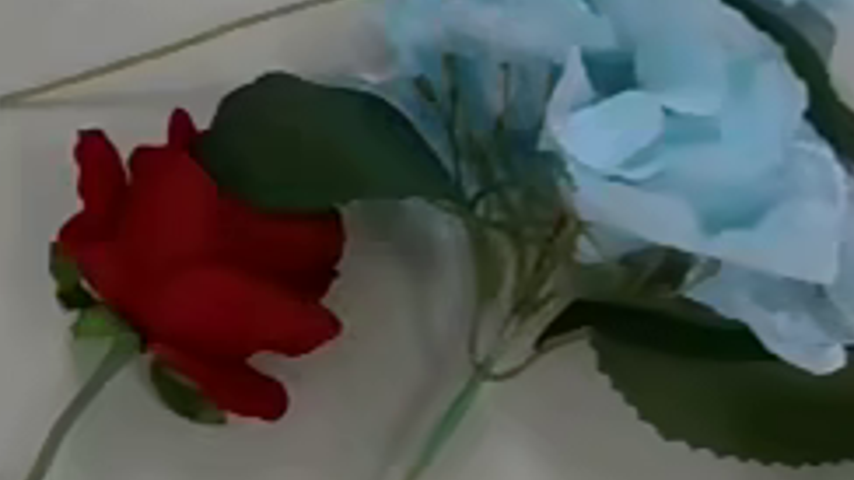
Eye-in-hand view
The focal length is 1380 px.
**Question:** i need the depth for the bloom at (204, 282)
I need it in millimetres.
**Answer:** 370 mm

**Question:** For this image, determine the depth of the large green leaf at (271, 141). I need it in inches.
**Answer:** 14.6 in

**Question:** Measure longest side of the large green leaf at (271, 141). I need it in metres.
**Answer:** 0.062 m

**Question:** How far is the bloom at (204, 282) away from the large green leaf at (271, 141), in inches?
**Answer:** 1.6 in

